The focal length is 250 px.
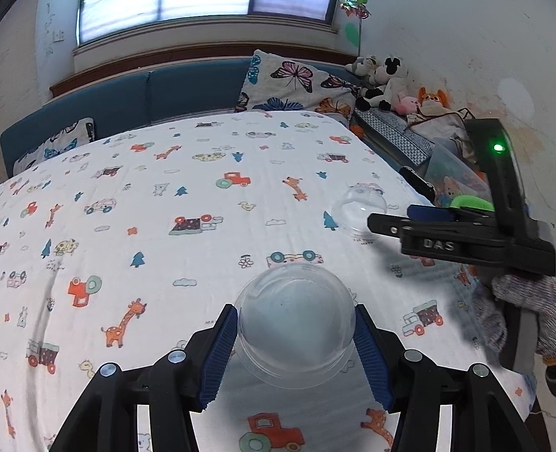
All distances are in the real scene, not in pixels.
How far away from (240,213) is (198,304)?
11.7 cm

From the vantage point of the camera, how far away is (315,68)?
1.11 metres

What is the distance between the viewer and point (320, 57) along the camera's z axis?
1.33 meters

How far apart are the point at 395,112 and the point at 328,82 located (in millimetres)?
376

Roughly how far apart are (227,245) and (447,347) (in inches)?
9.44

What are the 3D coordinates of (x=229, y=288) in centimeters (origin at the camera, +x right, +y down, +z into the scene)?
(-4.2, 5.3, 20.4)

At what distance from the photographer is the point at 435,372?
57 millimetres

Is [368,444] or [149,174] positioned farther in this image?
[149,174]

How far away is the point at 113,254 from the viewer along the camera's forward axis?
0.710 ft

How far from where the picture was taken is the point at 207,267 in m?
0.22

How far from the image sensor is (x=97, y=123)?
35.86 inches

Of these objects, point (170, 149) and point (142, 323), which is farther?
point (170, 149)

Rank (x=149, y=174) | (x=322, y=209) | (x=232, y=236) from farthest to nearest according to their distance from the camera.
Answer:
(x=149, y=174) > (x=322, y=209) > (x=232, y=236)

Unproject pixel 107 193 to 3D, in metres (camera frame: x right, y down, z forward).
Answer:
(-0.240, -0.051, 0.284)

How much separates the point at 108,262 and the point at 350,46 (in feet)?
6.15

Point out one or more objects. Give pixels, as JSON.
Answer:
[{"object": "clear plastic dome", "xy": [295, 327]}]

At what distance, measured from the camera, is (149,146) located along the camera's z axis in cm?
37.8

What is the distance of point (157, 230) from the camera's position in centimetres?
24.5
